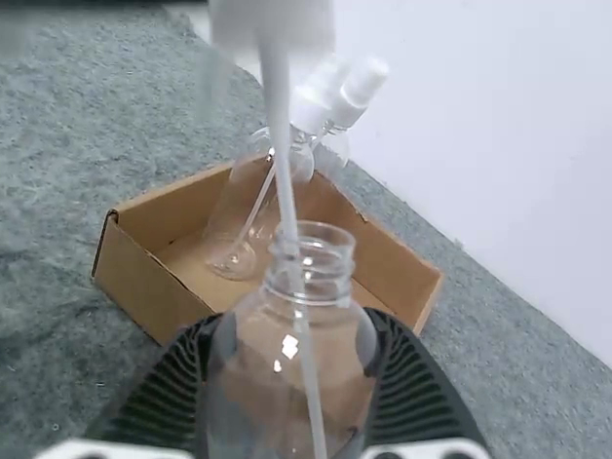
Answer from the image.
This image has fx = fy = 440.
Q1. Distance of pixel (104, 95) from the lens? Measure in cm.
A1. about 34.0 centimeters

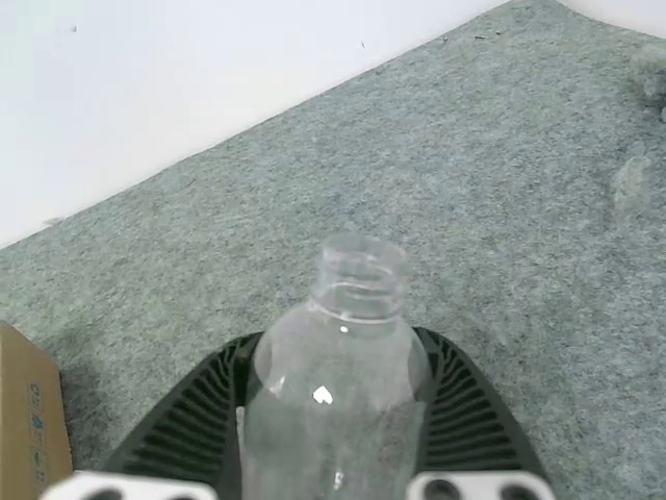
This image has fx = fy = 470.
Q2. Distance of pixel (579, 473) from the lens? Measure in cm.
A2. about 17.5 centimeters

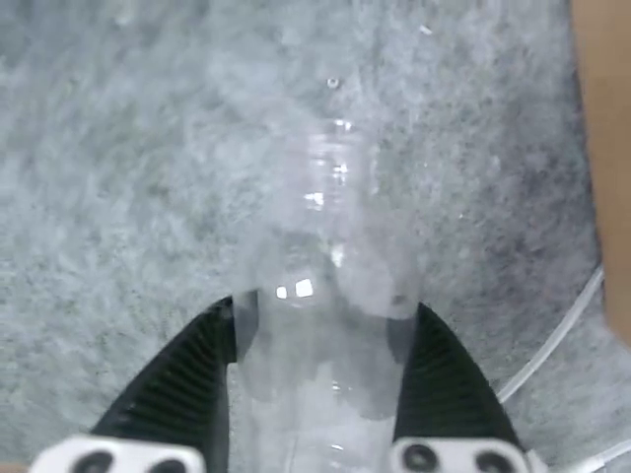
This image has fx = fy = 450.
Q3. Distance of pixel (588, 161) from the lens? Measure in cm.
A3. about 12.7 centimeters

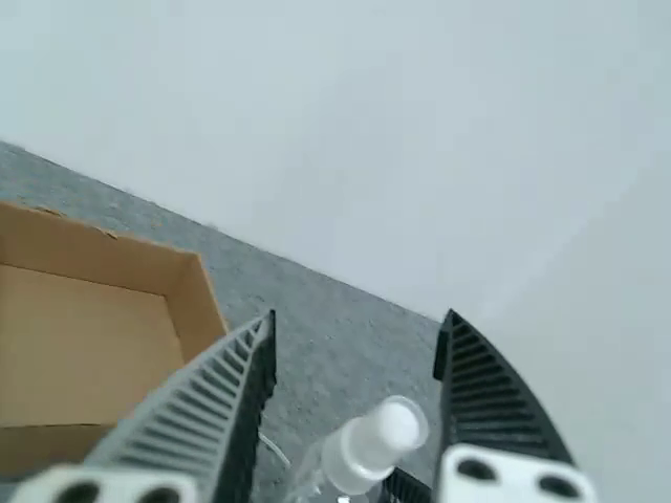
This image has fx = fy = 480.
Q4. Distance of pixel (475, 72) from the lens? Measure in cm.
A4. about 58.2 centimeters

